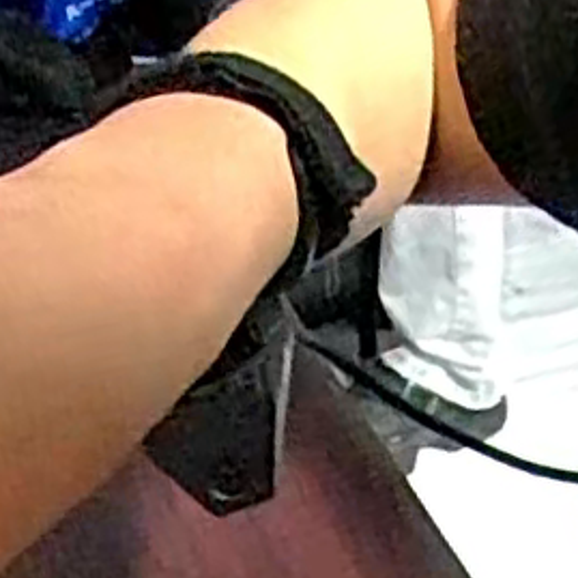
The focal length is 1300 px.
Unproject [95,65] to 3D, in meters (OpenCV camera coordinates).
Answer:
(-0.239, -0.277, 1.605)

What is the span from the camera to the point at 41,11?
61.66 inches

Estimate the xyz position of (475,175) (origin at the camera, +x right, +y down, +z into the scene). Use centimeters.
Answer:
(5.5, -3.4, 40.1)

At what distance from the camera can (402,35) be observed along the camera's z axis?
0.42m

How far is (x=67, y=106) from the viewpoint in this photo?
5.322ft

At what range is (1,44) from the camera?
153.8 centimetres

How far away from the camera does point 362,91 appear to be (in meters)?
0.43

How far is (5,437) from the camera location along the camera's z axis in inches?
7.79

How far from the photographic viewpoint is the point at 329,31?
408 mm

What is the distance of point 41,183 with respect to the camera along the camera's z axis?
9.04 inches

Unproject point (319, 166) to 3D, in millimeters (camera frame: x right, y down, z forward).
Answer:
(6, -28, 298)

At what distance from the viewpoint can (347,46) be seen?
41.4cm
